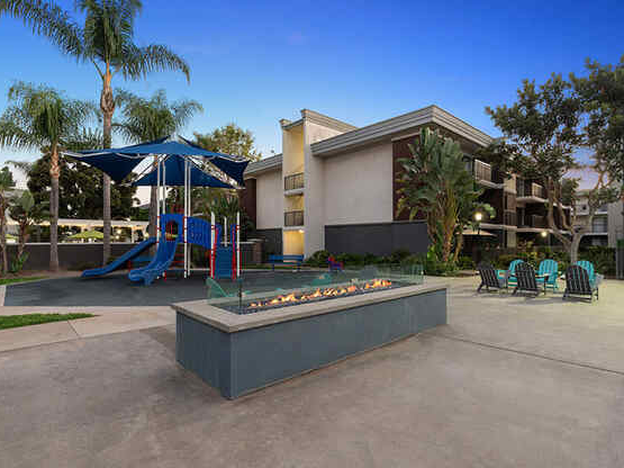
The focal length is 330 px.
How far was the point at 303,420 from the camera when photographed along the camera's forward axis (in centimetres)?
321

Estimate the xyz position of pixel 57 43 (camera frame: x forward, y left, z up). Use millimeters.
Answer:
(15711, 12852, 9637)

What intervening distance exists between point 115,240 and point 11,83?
11.6 meters

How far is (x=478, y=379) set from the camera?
14.1ft

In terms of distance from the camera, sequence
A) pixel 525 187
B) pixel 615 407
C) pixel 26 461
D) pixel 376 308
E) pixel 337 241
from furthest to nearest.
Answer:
1. pixel 525 187
2. pixel 337 241
3. pixel 376 308
4. pixel 615 407
5. pixel 26 461

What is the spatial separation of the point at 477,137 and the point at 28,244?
27.0 m

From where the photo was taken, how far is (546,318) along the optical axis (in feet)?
25.4

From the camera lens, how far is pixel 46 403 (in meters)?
3.35

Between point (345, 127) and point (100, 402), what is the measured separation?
2534 centimetres

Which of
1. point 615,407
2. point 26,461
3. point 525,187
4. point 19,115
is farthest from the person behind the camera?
point 525,187

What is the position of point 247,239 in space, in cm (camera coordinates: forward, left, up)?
(2858, 571, -44)

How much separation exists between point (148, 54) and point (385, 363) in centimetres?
1996

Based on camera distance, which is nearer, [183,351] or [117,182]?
[183,351]

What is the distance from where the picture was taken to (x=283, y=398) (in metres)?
3.65

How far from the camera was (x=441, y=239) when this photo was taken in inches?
679

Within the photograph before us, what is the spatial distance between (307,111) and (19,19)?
16.1m

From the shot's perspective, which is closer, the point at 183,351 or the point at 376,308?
the point at 183,351

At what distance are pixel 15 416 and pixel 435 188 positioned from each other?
53.3 ft

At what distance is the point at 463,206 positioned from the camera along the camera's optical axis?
16822 millimetres

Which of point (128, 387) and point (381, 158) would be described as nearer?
point (128, 387)

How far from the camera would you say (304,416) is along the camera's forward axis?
3.27m

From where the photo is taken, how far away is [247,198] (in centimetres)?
2991

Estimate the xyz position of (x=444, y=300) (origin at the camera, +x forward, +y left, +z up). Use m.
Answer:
(7.24, -2.82, -1.43)
